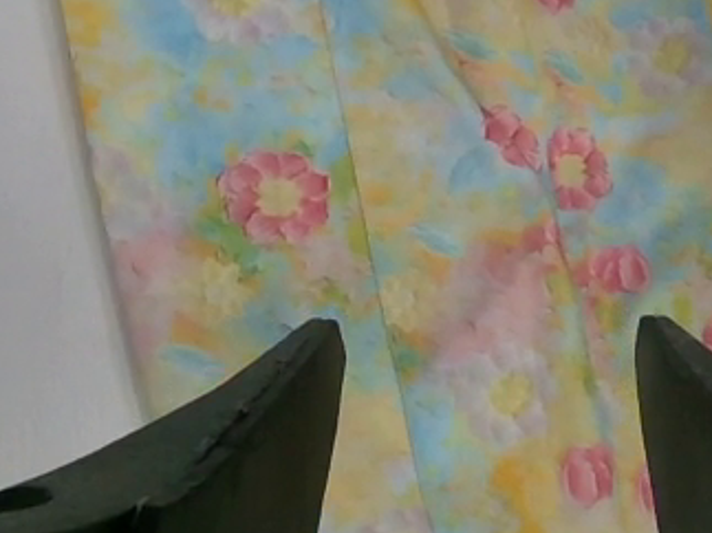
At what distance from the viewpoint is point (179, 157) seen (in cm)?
38.1

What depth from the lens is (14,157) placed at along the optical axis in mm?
366

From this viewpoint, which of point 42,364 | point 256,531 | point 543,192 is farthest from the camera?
point 543,192

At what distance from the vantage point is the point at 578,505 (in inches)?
15.53

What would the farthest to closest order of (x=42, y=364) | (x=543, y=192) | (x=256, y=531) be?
(x=543, y=192), (x=42, y=364), (x=256, y=531)

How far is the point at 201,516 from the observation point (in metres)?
0.08

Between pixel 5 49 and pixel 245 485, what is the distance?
1.059 ft

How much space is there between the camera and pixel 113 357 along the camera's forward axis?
1.197ft

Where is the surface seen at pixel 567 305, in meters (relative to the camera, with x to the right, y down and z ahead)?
(0.102, 0.018, 0.408)

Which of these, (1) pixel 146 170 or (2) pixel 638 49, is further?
(2) pixel 638 49

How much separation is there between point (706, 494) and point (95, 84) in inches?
13.01

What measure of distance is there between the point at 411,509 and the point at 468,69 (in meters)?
0.21

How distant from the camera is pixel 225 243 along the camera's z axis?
1.250 feet

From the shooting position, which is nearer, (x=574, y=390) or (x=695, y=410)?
(x=695, y=410)

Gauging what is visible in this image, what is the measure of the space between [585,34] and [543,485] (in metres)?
0.23

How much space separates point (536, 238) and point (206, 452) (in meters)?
0.33

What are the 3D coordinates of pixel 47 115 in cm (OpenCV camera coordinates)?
(-12.4, -6.2, 37.1)

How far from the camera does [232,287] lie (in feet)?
1.24

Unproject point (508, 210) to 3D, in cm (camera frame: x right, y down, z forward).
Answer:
(7.2, -2.7, 40.6)

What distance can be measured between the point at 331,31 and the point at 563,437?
0.720 feet

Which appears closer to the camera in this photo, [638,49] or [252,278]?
[252,278]

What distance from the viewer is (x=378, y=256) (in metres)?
0.40

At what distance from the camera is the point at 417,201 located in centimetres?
40.2
